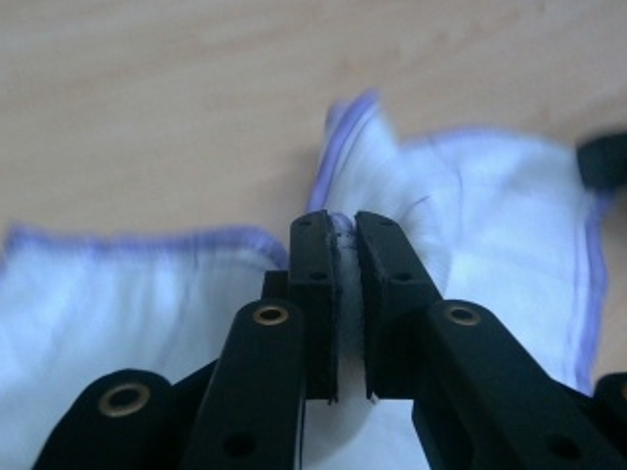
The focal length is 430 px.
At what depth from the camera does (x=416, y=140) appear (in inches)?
9.42

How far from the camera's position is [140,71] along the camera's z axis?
239mm

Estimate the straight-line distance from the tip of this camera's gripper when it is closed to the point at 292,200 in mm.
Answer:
93

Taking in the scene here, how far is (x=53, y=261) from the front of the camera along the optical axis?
6.53 inches

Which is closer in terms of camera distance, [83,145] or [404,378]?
[404,378]

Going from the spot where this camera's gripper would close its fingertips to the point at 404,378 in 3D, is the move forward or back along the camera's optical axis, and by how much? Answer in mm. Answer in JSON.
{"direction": "back", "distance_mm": 34}

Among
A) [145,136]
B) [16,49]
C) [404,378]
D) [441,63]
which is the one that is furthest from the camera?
[441,63]

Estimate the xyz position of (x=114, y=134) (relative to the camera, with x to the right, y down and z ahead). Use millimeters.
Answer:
(-100, -51, 210)

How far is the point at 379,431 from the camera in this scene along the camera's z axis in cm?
14.9

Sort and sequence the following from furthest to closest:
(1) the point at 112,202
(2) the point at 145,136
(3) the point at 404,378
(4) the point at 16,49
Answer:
(4) the point at 16,49 > (2) the point at 145,136 > (1) the point at 112,202 > (3) the point at 404,378

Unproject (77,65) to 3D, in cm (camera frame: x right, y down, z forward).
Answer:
(-13.3, -9.6, 23.5)

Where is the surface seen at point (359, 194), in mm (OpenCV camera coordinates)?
(18, -16, 167)

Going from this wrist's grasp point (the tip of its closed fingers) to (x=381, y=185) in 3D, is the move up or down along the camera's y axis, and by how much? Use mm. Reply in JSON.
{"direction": "up", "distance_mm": 27}

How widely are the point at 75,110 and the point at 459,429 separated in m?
0.230

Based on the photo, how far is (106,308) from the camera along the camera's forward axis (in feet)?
0.514

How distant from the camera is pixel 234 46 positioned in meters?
0.265

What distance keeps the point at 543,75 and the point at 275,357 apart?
0.314 m

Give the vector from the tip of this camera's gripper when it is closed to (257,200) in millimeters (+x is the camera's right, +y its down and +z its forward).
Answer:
(-33, -24, 85)

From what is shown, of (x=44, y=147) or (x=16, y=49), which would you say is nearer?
(x=44, y=147)

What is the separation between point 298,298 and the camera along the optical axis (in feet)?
0.259

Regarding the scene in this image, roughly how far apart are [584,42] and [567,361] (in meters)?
0.279

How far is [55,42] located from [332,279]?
0.256 m

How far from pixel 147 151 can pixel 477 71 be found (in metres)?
0.219

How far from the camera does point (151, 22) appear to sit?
267mm

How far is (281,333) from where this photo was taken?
0.068 metres

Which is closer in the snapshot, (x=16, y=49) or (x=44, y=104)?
(x=44, y=104)

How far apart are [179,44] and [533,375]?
268 mm
